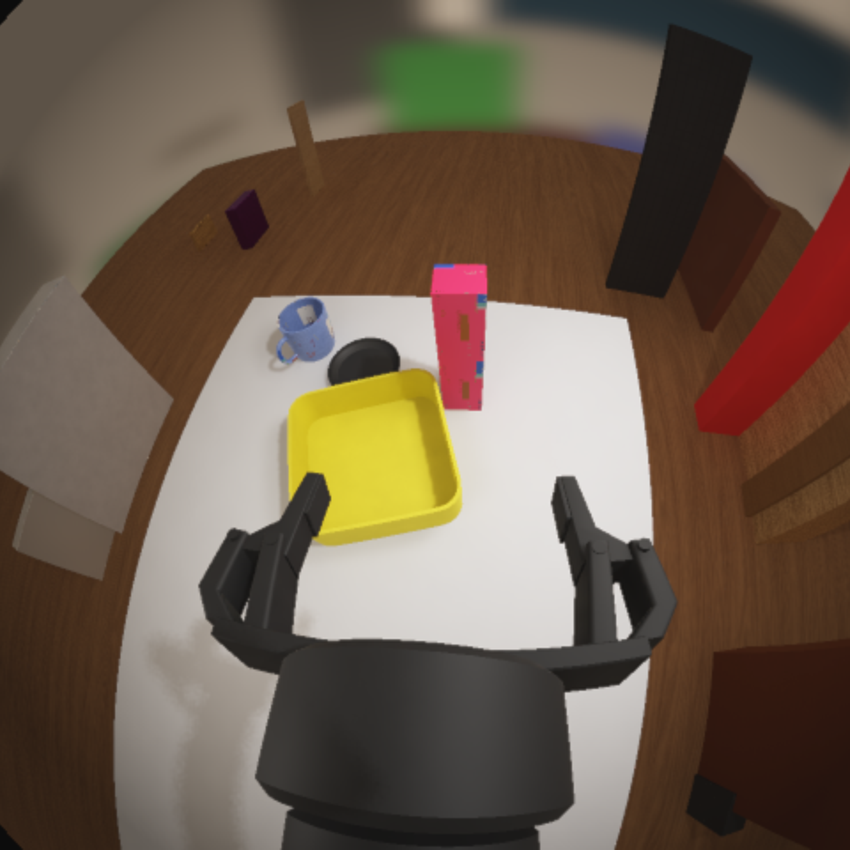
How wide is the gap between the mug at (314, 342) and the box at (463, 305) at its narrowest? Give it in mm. approximately 236 mm
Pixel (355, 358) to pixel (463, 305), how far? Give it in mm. approximately 332 mm
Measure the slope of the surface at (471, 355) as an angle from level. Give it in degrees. approximately 90 deg
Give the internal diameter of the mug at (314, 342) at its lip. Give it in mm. approximately 88 mm
